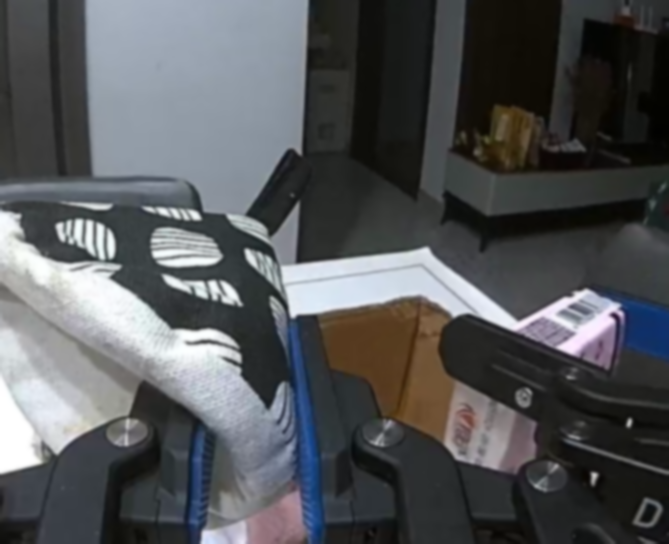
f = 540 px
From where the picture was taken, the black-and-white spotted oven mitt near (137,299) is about 0.09 m away.
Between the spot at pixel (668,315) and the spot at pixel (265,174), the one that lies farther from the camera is the spot at pixel (265,174).
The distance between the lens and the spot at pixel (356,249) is 2.43 m.
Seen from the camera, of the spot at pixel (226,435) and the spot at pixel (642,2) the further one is the spot at pixel (642,2).
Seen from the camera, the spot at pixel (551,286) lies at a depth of 2.22 m.
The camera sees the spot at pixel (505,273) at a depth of 2.30 m.
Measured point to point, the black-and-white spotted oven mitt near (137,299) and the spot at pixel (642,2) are 3.65 m apart.
